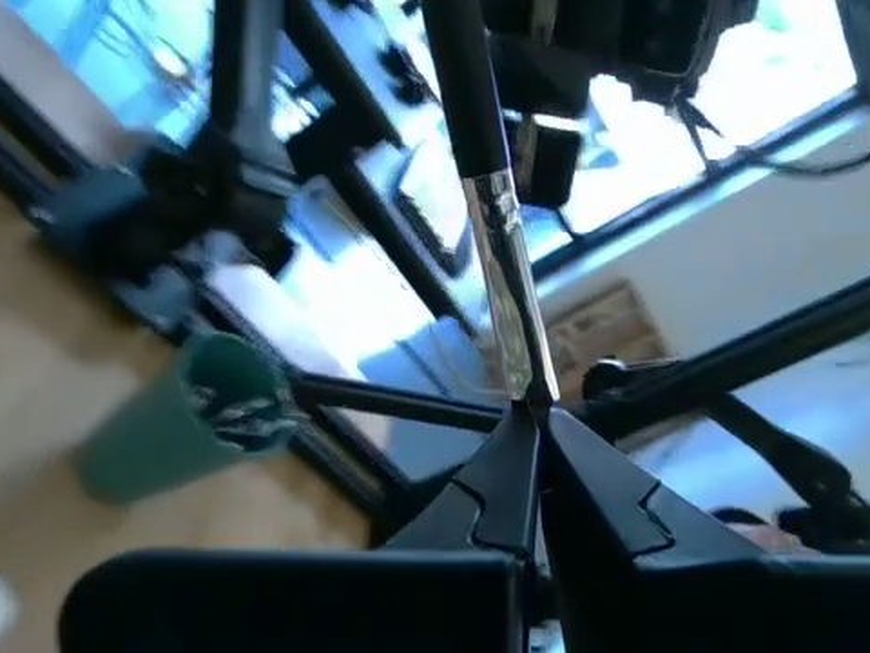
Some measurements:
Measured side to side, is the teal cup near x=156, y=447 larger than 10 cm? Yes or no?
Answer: No
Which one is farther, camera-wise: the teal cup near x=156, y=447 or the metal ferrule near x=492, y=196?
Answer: The teal cup is the more distant one.
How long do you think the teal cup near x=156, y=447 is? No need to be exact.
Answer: Around 5 in long.
